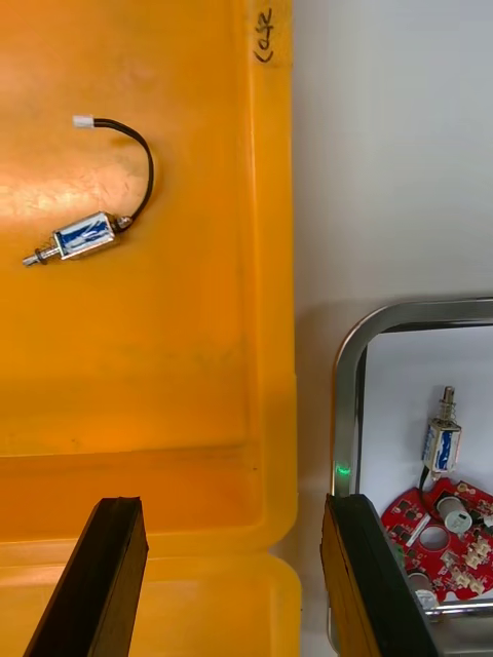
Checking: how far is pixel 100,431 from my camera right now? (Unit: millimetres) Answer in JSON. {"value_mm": 251}
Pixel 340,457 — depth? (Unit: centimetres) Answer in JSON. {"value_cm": 22.6}
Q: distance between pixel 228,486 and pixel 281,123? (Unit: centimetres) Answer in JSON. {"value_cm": 18.4}
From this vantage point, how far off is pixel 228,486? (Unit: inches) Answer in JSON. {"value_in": 8.9}
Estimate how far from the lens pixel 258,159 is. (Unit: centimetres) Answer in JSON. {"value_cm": 15.1}
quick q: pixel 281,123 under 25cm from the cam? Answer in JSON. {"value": true}
